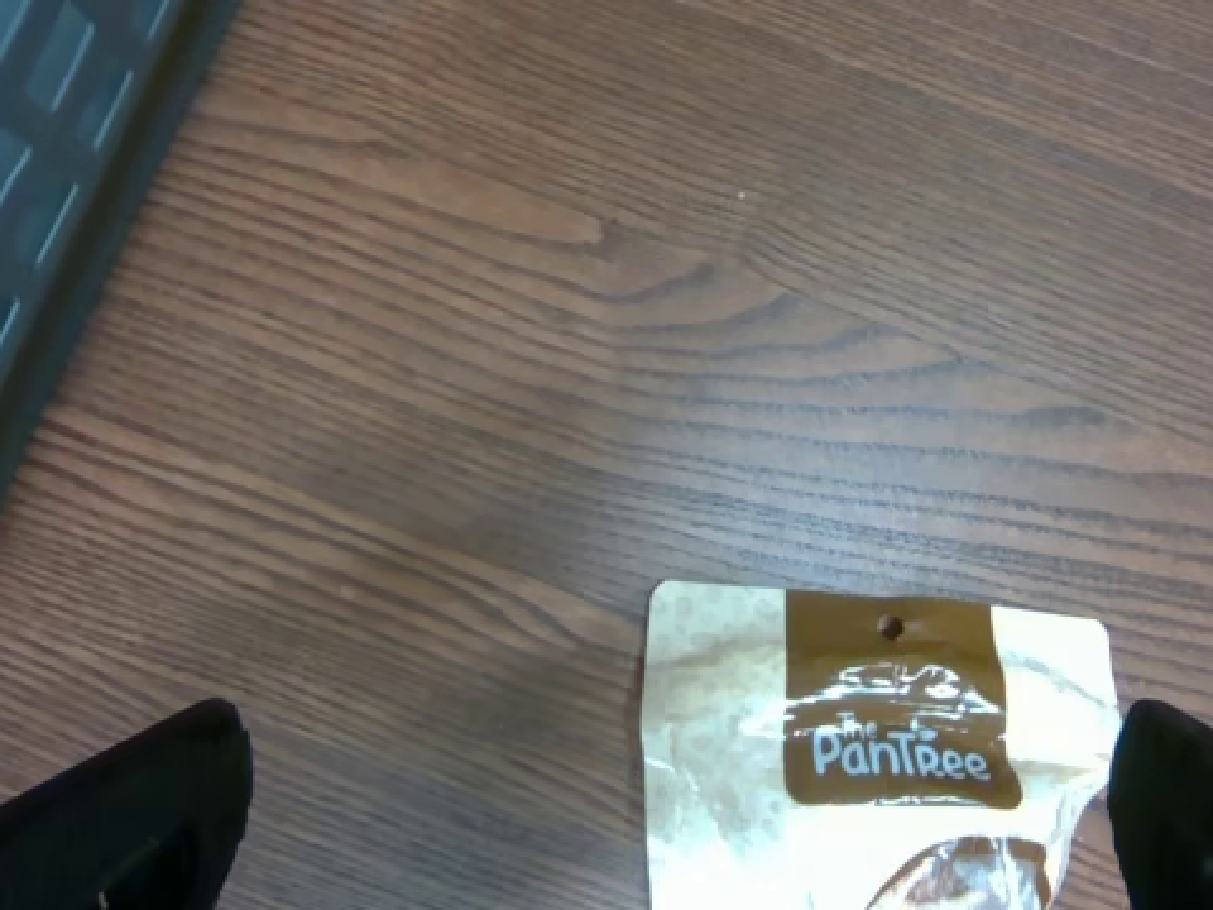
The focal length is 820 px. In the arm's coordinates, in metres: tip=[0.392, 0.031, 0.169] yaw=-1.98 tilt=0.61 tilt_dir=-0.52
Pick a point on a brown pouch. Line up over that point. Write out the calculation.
Brown pouch: pixel (880, 734)
Going straight down, the gripper lands at: (623, 638)
Error right in the picture ≈ 0.077 m
Error up in the picture ≈ -0.027 m
Picture right, in the arm's axes = (cos(yaw), sin(yaw)) = (cos(-1.98), sin(-1.98)) = (-0.398, -0.917)
Picture up, in the arm's axes = (-sin(yaw), cos(yaw)) = (0.917, -0.398)
Move = error right × picture right + error up × picture up = 0.077 × (-0.398, -0.917) + (-0.027) × (0.917, -0.398) = (-0.055, -0.060) m
Target = tip + move = (0.392, 0.031) + (-0.055, -0.060) = (0.337, -0.029) m
Distance to move = √((-0.055)² + (-0.060)²) = 0.081 m
Lined up before the move (within 0.02 m)? 0.081 ≥ 0.02, so no
